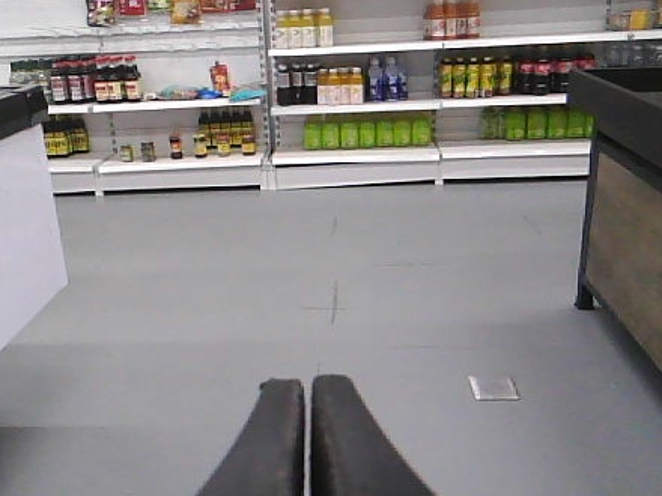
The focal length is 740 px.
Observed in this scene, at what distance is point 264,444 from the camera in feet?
0.308

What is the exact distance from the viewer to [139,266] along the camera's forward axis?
116.88 inches

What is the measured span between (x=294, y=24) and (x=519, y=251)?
1.691m

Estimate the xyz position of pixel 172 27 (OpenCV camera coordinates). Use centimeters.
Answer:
(-87.9, -121.9, 408.9)

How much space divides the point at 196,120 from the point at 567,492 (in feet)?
10.373

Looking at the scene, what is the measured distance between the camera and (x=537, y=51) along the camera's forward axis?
13.139 ft

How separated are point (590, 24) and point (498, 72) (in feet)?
1.923

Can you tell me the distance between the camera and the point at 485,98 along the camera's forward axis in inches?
154.93

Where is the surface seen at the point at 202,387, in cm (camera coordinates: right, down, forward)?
(-35.8, 38.6, 205.1)

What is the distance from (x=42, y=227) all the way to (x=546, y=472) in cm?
129.6

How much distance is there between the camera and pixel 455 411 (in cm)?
190.6

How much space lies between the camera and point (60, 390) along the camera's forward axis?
81.31 inches

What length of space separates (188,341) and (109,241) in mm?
1156

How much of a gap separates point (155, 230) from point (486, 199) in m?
1.596

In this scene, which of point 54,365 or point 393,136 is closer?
point 54,365

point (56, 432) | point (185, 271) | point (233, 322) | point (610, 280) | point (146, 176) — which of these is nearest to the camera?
point (56, 432)

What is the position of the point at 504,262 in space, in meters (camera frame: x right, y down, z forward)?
(0.657, 0.055, 2.872)

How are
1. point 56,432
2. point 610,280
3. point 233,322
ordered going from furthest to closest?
1. point 233,322
2. point 610,280
3. point 56,432

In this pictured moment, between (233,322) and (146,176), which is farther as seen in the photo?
(146,176)

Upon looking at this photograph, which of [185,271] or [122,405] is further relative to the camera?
[185,271]

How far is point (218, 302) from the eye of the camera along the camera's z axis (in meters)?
2.604

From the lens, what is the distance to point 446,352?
7.220 feet

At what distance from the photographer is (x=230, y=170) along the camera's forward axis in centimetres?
398.5
